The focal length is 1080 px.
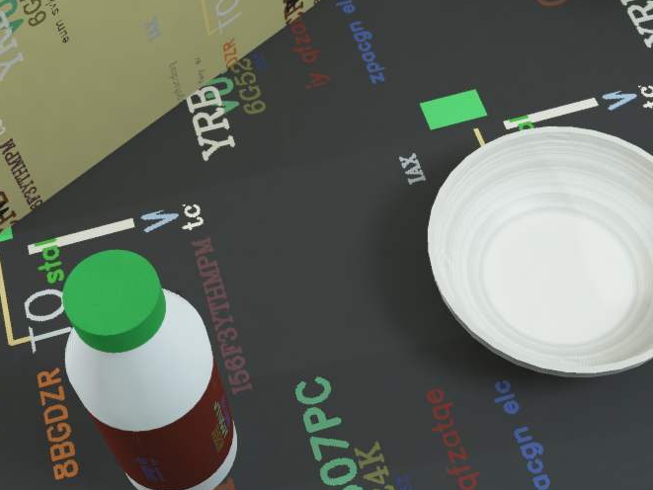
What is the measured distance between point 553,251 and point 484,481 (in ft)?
0.376

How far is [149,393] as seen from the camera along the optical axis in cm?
35.8

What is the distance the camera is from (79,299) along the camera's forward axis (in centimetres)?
33.7

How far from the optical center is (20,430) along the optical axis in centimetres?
46.6

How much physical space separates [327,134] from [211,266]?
0.300ft

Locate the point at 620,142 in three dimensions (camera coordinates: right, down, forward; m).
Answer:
(0.134, -0.047, 0.488)

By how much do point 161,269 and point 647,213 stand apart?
0.226 meters

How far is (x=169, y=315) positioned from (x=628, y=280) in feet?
0.759

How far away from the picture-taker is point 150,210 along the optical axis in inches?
20.47

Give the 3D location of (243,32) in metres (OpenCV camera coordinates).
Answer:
(-0.042, -0.108, 0.550)

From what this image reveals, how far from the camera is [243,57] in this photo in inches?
22.26

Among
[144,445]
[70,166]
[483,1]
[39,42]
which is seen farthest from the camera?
[483,1]

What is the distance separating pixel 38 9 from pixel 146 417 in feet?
0.585

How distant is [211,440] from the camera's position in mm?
414

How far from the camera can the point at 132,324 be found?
33.2 centimetres

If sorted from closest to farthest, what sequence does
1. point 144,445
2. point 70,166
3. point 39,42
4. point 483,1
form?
point 144,445
point 39,42
point 70,166
point 483,1

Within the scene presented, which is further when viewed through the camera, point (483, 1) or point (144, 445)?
point (483, 1)

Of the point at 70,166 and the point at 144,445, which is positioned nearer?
the point at 144,445

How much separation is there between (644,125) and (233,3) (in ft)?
0.699

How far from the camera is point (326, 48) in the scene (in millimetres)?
567

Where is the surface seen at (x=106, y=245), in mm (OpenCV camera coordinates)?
(-103, 0, 511)

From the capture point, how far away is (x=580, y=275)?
49.0 centimetres
